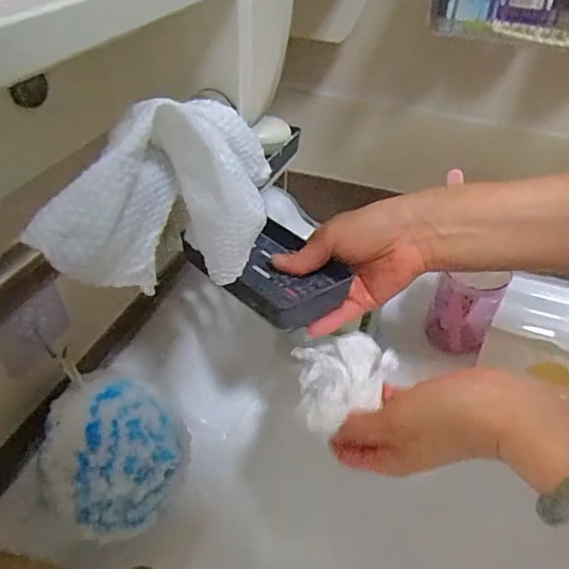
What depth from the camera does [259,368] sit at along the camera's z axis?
0.498 m

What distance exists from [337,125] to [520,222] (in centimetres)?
27.7

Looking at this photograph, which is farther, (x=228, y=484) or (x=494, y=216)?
(x=228, y=484)

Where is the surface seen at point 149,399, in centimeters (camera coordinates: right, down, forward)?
(-9.6, 8.2, 36.7)

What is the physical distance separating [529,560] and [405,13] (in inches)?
19.95

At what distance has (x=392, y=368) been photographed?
1.216 ft

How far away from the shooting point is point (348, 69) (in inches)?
20.73

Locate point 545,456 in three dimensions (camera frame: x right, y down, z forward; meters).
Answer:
(0.133, 0.088, 0.262)

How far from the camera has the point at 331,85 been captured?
548mm

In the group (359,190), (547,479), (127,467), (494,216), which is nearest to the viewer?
(547,479)

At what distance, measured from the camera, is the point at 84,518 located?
31.3cm

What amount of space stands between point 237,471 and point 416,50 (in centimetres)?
43.1

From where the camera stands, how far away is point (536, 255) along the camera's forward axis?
357 millimetres

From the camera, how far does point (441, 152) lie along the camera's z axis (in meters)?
0.555

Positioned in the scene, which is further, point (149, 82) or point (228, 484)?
point (228, 484)

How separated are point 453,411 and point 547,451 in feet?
0.163

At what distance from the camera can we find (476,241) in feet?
1.186

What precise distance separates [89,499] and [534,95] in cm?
49.6

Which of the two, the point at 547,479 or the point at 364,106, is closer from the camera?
the point at 547,479

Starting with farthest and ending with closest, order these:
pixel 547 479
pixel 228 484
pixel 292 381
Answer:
1. pixel 292 381
2. pixel 228 484
3. pixel 547 479

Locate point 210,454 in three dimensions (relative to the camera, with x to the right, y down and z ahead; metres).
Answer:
(-0.064, 0.146, 0.443)

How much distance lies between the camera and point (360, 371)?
14.50 inches

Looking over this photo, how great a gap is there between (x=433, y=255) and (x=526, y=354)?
0.243 meters
